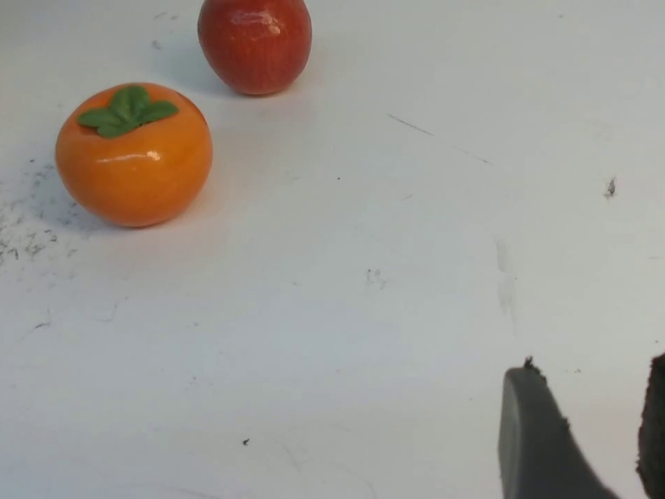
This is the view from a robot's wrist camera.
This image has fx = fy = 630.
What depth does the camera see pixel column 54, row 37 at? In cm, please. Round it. 58cm
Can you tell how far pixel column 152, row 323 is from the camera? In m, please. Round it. 0.30m
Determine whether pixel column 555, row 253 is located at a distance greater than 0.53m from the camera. No
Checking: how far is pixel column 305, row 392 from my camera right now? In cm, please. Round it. 27cm
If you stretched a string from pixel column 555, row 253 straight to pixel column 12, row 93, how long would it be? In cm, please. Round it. 42cm
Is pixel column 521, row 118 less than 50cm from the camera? Yes
